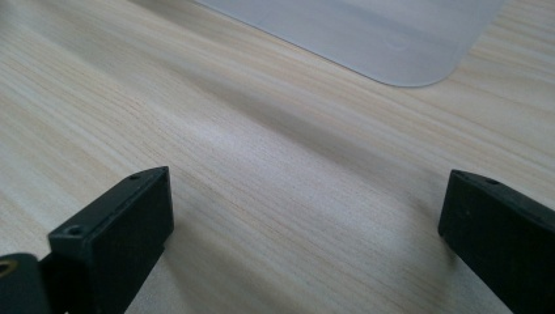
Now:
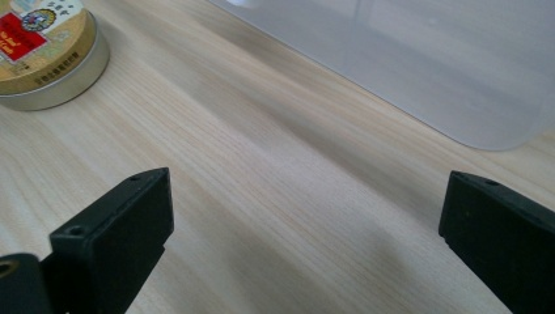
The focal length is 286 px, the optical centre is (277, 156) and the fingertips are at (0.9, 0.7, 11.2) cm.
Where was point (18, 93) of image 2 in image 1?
out of view
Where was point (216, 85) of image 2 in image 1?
[113, 46]
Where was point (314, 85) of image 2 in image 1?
[224, 38]
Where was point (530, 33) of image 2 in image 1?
out of view
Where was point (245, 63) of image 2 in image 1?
[147, 22]
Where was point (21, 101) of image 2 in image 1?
out of view
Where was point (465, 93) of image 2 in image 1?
[384, 35]
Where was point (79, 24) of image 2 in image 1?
out of view
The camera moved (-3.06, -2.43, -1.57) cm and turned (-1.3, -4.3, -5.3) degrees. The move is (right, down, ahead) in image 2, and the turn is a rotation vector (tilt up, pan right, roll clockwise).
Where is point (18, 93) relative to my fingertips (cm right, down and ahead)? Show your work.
Same point in image 1: out of view, so can't triangulate
Estimated depth ≈ 14.0 cm
Right of the camera = (x − centre x) × depth / focal length = (18 − 277) × 14.0 / 286 = -12.7 cm
Down from the camera = (y − centre y) × depth / focal length = (93 − 156) × 14.0 / 286 = -3.1 cm
From the fingertips = (right, down, depth) − fingertips = (-12.7, -3.1, 14.0) − (0.9, 0.7, 11.2) = (-13.6, -3.8, 2.8) cm
Between the fingers? no
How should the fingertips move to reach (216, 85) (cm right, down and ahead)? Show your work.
Same point in image 1: (113, 46)
Lens distortion: small
Corrected for the turn = (113, 46) rotated by (1.3, 4.3, 5.3) degrees = (150, 29)
Disparity in x = 150 − 216 = -66 px
Pixels from centre = 150 − 277 = -127 px
Depth = (focal length × move right − pixels from centre × move ahead) / disparity = (286 × (-3.06) − (-127) × (-1.57)) / (-66) = (-875.16 − 199.39) / (-66) = -1074.55 / (-66) = 16.3 cm
Right of the camera = (x − centre x) × depth / focal length = (216 − 277) × 16.3 / 286 = -3.5 cm
Down from the camera = (y − centre y) × depth / focal length = (85 − 156) × 16.3 / 286 = -4.0 cm
From the fingertips = (right, down, depth) − fingertips = (-3.5, -4.0, 16.3) − (0.9, 0.7, 11.2) = (-4.4, -4.7, 5.1) cm
Between the fingers? no
